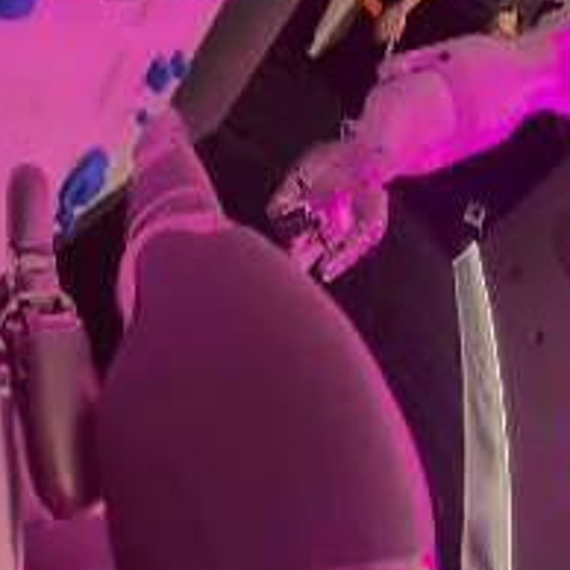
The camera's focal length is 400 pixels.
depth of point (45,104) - 0.21 m.
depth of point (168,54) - 0.33 m.
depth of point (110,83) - 0.27 m.
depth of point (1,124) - 0.18 m.
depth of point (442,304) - 3.08 m.
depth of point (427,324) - 2.70 m.
